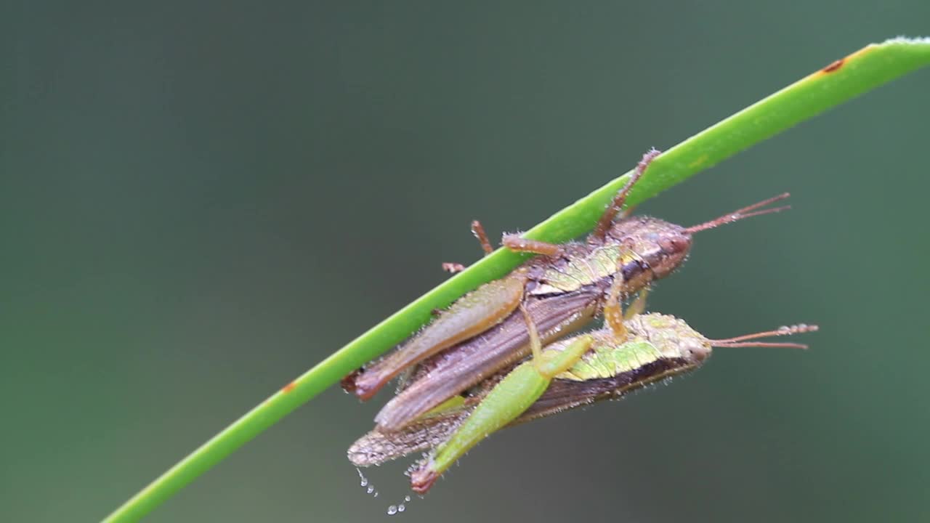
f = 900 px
measured depth of the grasshopper located at x=557, y=384 (mm): 53
point x=535, y=403 distance from viewpoint (mm): 53
point x=615, y=345 camera depth (mm): 54
point x=617, y=334 distance to camera (mm): 54
